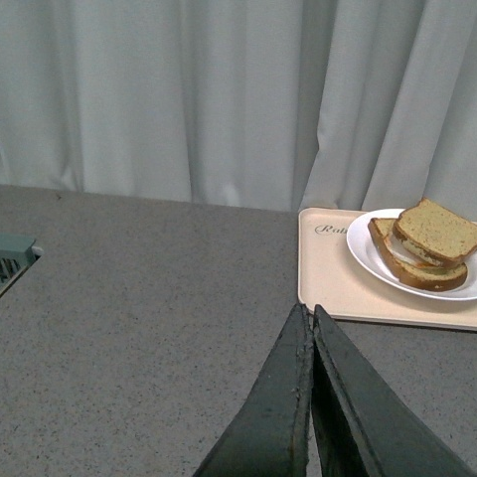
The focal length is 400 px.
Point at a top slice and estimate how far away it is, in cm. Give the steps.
Location: (428, 229)
Opposite edges: (400, 215), (470, 253)
Apparent span = sqrt((470 - 400)^2 + (253 - 215)^2) = 80 px
Actual span ≈ 10.5 cm
Depth = focal length * actual span / apparent span = 400 * 10.5 / 80 = 52.5 cm
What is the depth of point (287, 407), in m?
0.065
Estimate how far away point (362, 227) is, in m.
0.628
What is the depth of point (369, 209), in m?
0.695
